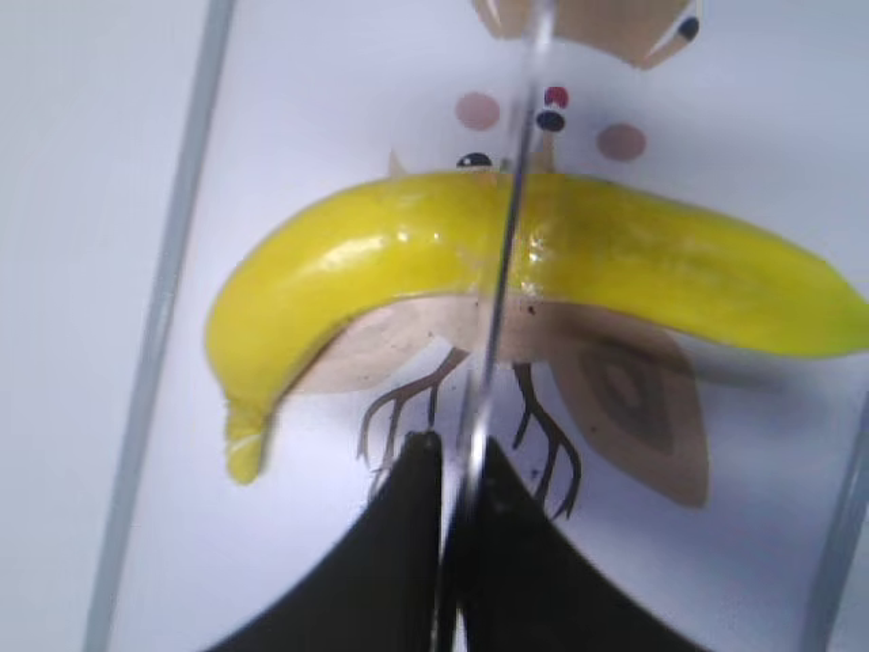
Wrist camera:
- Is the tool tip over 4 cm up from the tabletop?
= Yes.
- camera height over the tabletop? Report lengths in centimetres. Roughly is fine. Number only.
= 19
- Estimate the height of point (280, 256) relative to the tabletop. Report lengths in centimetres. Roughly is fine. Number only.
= 4
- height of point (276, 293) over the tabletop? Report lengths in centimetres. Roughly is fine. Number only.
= 4
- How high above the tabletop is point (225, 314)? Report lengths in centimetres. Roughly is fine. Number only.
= 4
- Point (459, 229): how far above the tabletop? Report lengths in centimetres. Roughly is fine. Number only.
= 3
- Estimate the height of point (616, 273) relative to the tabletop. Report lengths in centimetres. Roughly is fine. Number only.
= 3
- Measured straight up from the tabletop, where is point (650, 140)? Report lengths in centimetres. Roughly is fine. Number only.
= 0
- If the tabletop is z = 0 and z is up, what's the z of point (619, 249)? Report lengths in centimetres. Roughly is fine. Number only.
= 3
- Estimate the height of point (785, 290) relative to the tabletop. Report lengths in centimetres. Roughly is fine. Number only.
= 3
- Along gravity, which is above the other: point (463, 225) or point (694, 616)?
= point (463, 225)
